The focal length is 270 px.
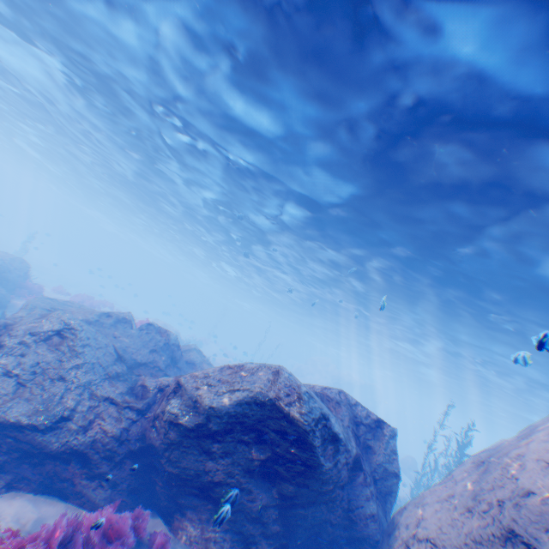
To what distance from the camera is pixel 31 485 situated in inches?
245

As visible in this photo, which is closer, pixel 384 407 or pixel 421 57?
pixel 421 57

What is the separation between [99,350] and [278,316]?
48.8 metres

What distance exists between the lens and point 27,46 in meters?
13.9

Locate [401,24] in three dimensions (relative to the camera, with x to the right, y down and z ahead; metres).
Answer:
(2.68, -5.30, 5.82)

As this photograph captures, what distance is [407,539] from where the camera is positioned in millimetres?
5754

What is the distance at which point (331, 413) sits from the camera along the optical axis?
256 inches

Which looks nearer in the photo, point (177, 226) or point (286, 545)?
point (286, 545)

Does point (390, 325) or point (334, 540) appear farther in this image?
point (390, 325)

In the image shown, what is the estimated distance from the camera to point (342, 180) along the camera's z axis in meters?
11.0

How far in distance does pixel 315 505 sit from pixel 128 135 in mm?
20378

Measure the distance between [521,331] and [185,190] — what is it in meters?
22.4

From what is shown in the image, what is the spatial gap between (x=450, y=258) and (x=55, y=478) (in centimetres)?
1485

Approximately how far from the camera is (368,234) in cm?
1345

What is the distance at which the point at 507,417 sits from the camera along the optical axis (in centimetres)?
3306

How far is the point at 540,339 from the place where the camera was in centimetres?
395

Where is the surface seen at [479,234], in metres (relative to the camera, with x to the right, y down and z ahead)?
(7.38, -1.43, 9.86)

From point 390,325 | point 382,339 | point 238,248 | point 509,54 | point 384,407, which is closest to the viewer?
point 509,54

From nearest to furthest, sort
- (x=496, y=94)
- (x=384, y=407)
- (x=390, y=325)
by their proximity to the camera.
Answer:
1. (x=496, y=94)
2. (x=390, y=325)
3. (x=384, y=407)

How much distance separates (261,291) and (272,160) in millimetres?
30113

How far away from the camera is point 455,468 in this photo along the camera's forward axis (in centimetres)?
701

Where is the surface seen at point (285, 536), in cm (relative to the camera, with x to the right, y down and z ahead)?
(24, 581, 608)

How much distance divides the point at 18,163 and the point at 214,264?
142ft
